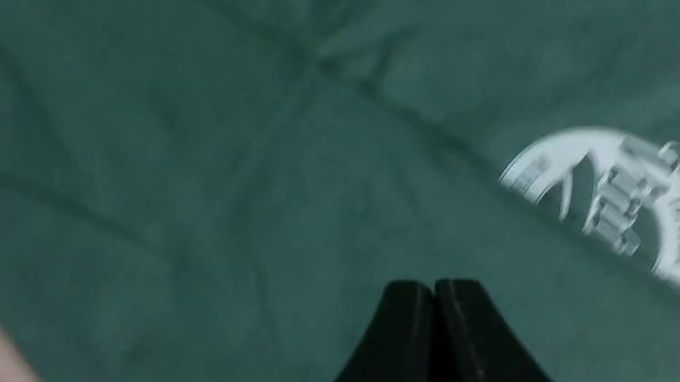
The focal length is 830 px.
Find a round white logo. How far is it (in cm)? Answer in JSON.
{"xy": [643, 182], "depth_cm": 31.6}
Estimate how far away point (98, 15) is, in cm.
35.7
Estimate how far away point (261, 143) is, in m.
0.332
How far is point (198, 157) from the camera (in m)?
0.334
